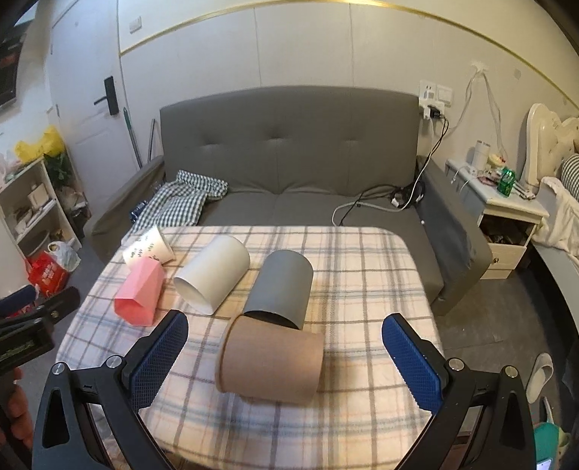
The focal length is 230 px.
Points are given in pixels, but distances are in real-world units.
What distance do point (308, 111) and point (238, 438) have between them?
0.942 metres

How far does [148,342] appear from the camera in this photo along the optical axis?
71mm

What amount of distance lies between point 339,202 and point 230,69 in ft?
2.493

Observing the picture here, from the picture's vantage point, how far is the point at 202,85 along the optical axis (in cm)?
86.6

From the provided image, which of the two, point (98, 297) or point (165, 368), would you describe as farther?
point (98, 297)

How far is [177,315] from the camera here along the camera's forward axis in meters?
0.093

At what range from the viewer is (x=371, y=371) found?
219 mm

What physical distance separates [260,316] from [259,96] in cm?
86.1

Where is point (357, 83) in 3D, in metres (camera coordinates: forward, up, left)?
(0.790, 0.634, -0.281)

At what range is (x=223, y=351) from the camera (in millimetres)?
172

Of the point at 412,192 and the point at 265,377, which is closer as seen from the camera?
the point at 265,377

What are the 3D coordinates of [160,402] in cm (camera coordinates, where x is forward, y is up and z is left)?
(18.5, -19.3, 15.0)

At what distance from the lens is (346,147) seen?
2.776 feet

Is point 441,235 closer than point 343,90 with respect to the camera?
Yes

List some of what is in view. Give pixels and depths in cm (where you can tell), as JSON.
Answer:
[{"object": "brown cup", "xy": [270, 364], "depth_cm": 16.9}, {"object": "table", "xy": [366, 263], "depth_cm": 35.7}, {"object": "checked cloth", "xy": [176, 204], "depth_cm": 82.9}, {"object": "grey sofa", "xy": [294, 153], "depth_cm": 89.4}, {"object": "grey cup", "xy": [280, 288], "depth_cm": 24.5}, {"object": "nightstand", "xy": [503, 218]}]

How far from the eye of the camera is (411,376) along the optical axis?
0.226ft

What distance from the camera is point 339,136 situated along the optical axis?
83.0 cm

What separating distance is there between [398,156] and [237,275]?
2.662 feet
